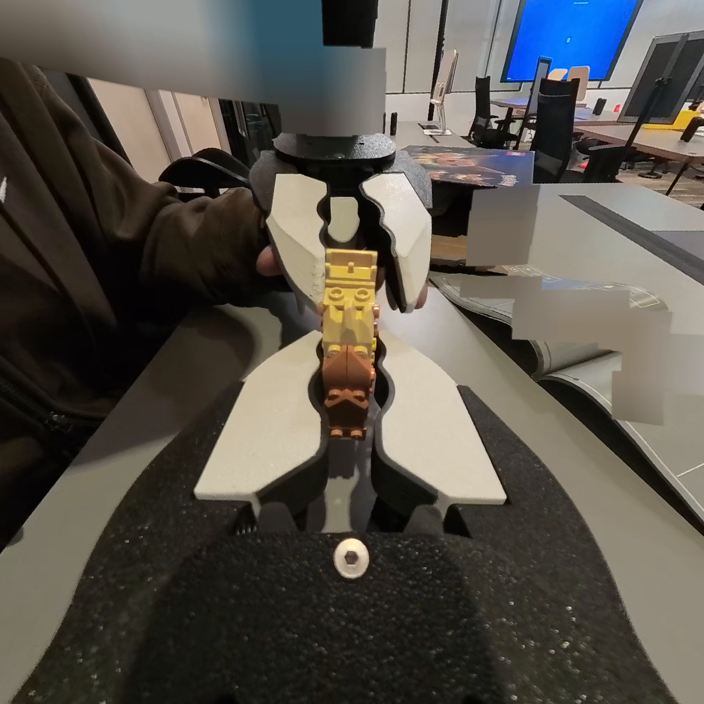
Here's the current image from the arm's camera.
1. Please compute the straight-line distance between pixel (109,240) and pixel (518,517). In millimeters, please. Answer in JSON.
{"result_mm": 365}
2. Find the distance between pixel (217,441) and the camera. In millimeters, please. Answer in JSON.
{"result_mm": 74}
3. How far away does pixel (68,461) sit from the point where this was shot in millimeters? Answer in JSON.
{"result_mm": 205}
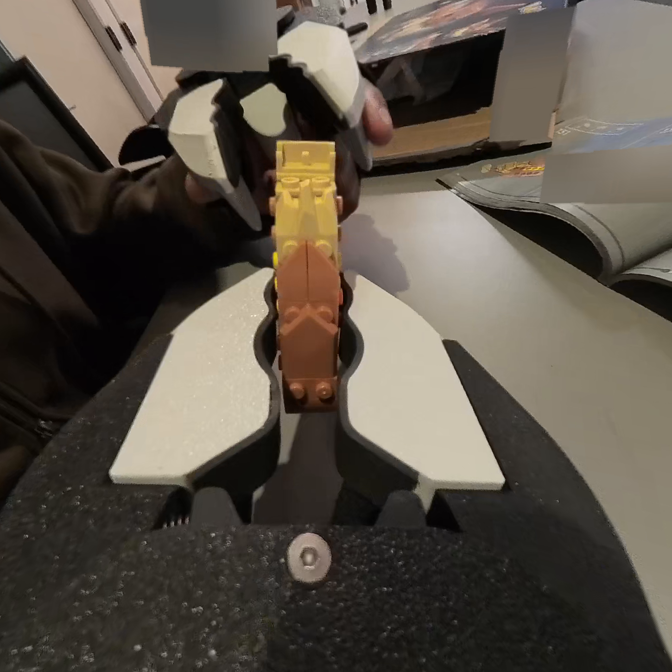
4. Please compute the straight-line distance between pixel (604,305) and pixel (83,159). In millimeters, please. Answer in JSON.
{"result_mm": 783}
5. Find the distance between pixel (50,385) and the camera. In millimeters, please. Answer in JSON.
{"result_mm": 255}
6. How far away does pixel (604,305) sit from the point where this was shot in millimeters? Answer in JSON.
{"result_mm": 201}
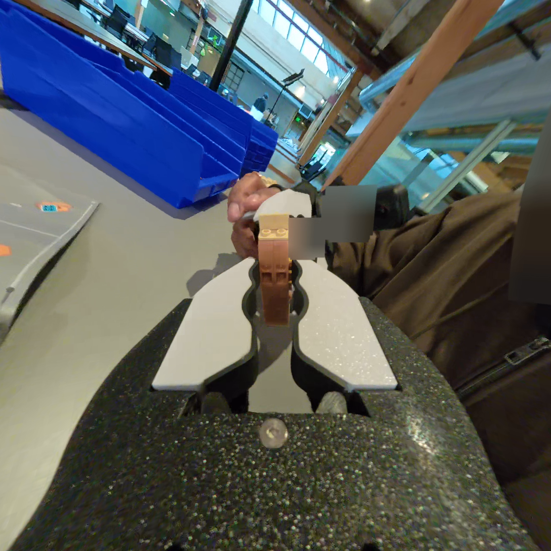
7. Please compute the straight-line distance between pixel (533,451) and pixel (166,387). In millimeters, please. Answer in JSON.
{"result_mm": 272}
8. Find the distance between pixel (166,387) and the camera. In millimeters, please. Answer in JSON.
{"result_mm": 63}
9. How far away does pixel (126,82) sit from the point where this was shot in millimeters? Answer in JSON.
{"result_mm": 451}
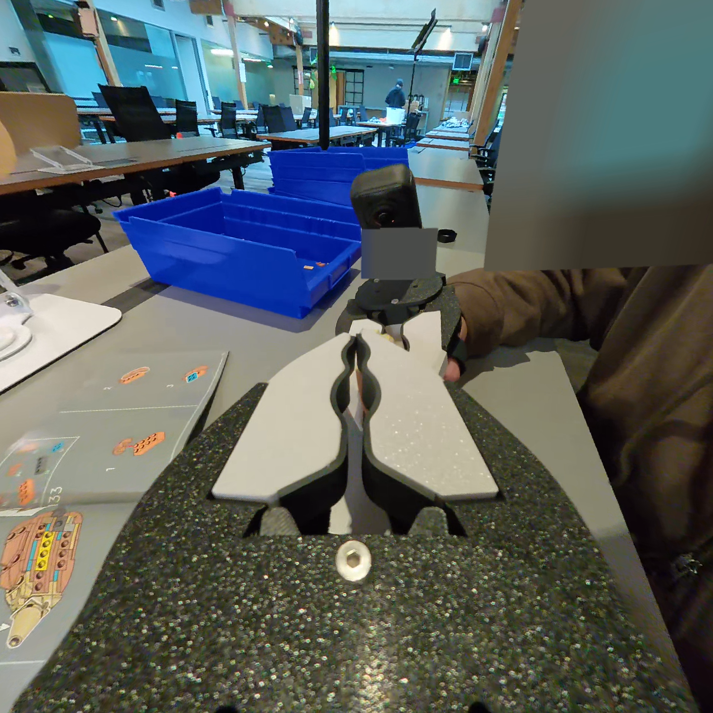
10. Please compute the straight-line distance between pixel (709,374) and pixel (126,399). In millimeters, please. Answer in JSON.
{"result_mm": 456}
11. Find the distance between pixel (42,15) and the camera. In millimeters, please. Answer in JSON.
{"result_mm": 4543}
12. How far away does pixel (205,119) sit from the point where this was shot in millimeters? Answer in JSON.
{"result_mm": 4802}
